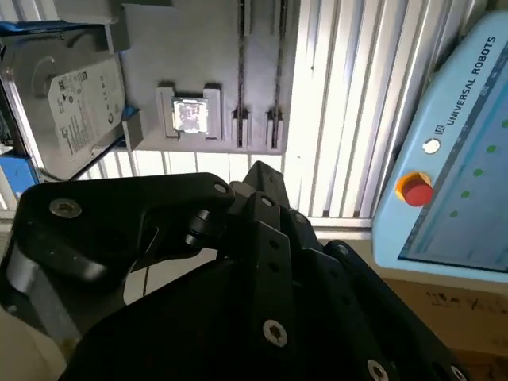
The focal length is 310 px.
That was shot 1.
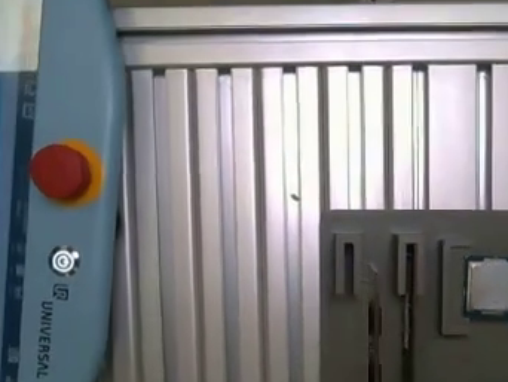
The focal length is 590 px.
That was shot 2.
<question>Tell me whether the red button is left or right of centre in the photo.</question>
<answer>left</answer>
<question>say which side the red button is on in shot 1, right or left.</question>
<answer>right</answer>
